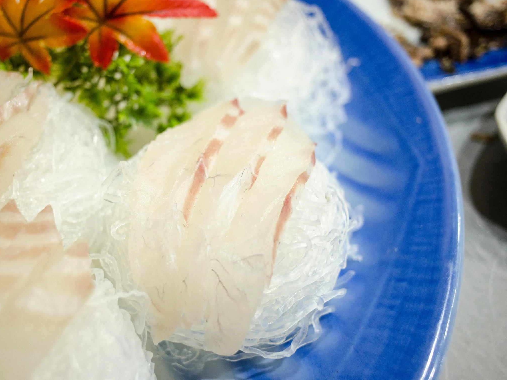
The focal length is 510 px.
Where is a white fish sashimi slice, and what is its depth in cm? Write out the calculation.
Position in the image: (171, 207)
Endpoints: (153, 338), (201, 113)
Size in pixels = √((201 - 153)² + (338 - 113)²) = 230 px
Actual size ≈ 6.8 cm
Depth = focal length · actual size / size in pixels = 510 · 6.8 / 230 = 15.1 cm
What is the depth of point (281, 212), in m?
0.146
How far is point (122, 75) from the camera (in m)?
0.209
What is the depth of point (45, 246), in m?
0.140
